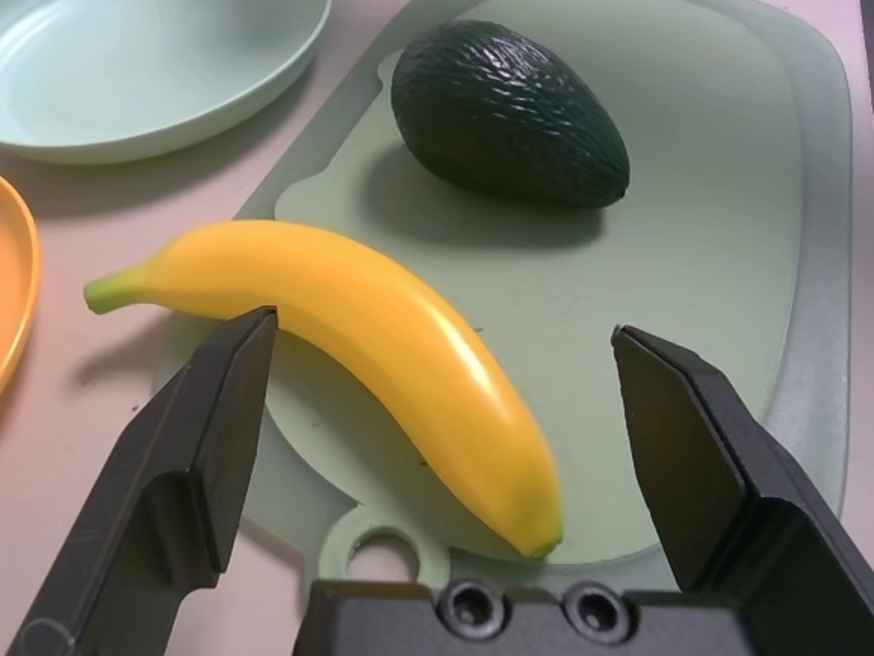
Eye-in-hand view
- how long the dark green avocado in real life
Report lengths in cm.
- 9 cm
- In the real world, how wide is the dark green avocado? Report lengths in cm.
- 6 cm
